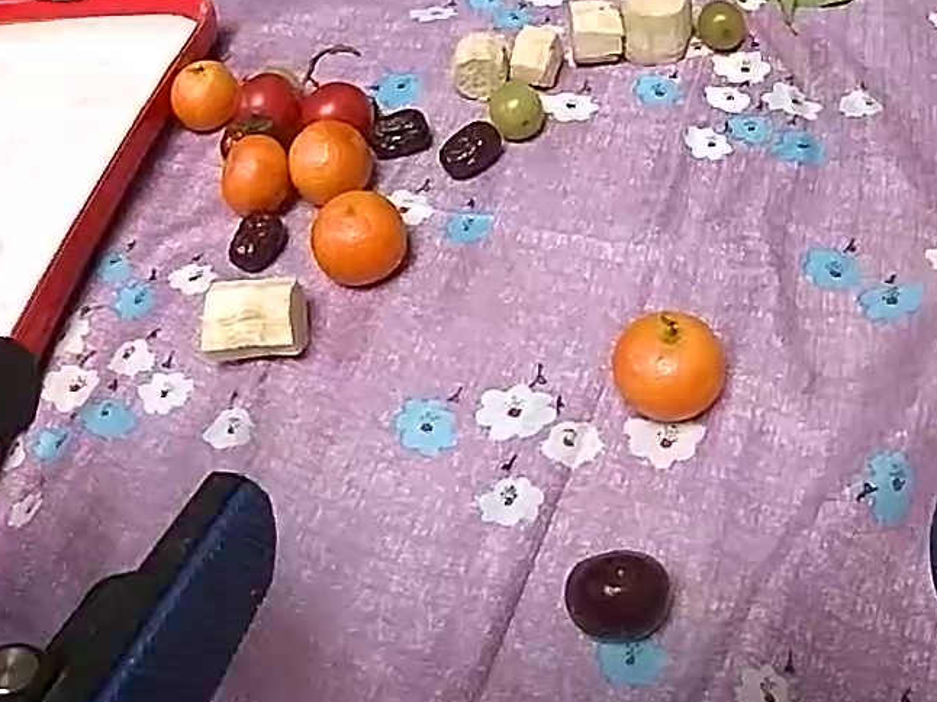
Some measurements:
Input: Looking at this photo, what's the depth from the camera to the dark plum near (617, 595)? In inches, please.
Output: 8.9 inches
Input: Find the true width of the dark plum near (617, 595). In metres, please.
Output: 0.030 metres
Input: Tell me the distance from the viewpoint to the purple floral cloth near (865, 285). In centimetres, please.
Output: 32.5 centimetres
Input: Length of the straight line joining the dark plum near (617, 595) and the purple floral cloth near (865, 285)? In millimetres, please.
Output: 158 millimetres
